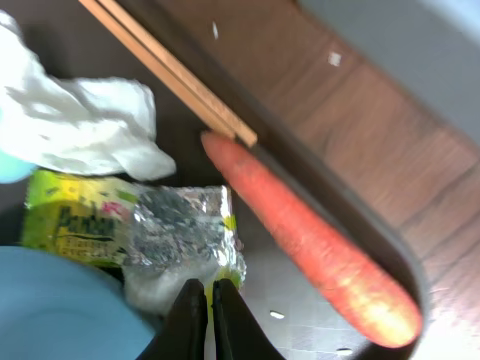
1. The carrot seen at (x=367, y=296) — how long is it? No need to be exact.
~13 centimeters.
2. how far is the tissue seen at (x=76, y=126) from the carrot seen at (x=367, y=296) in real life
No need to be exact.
~16 centimeters.
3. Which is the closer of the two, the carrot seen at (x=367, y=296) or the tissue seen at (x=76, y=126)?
The carrot.
